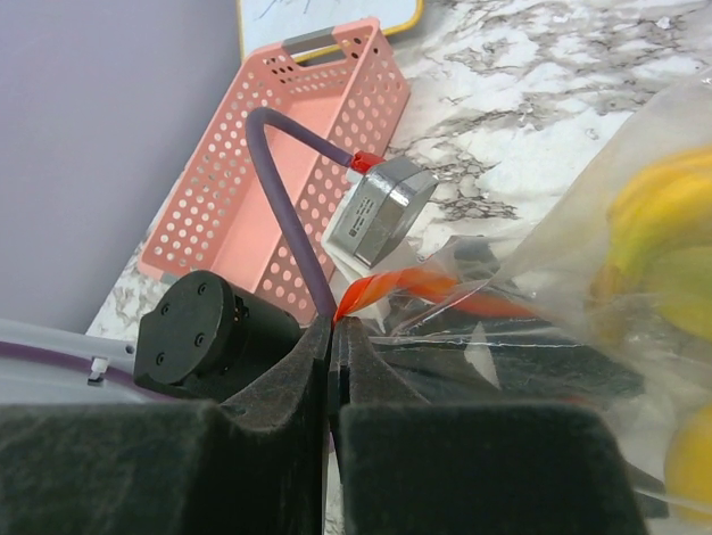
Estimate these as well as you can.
The distance from the camera to the spot at pixel (367, 216) comes out to 19.4 centimeters.
From the lens, the spot at pixel (538, 82) is about 38.2 centimeters away.
The depth of the spot at pixel (631, 332) is 24.7 centimeters.
From where the picture was taken, the spot at pixel (626, 248) is about 25.1 centimeters away.
Measured from the camera, the spot at pixel (686, 88) is 30.0 centimeters away.
Measured from the camera, the closer of the spot at pixel (191, 392) and the spot at pixel (141, 170) is the spot at pixel (191, 392).
The real-world distance between the spot at pixel (367, 216) and the spot at pixel (631, 332) is approximately 16.8 centimeters.
